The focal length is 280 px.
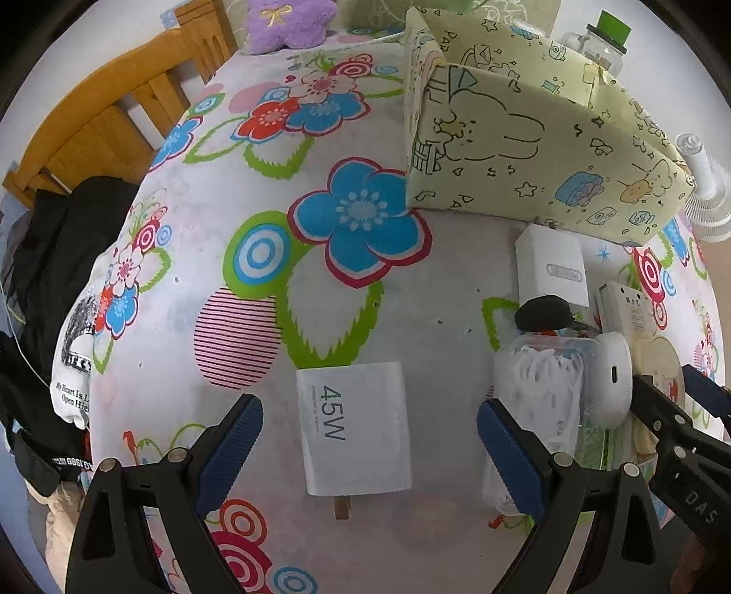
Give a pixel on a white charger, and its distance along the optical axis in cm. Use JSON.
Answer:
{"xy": [354, 430], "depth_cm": 10.7}

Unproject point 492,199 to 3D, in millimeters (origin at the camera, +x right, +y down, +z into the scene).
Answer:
(72, -69, 140)

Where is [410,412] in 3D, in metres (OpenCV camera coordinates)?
(0.021, 0.046, 0.133)

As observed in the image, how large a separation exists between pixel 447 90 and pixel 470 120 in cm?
1.8

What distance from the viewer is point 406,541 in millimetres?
114

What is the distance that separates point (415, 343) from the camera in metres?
0.14

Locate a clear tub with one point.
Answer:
(539, 402)

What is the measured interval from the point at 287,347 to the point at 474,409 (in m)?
0.10

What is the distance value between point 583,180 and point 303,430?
0.618 feet

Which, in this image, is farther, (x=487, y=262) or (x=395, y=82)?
(x=395, y=82)

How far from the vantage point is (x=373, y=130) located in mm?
183

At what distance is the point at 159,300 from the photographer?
0.490ft

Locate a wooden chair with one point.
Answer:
(100, 123)

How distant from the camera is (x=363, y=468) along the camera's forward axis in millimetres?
102

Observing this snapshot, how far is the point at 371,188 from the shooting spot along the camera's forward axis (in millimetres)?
167

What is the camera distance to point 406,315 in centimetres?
14.5

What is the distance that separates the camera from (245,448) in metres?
0.09

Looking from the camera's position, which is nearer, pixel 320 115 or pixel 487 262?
pixel 487 262

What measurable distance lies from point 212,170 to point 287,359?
16.9cm

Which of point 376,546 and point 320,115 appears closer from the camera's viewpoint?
point 376,546
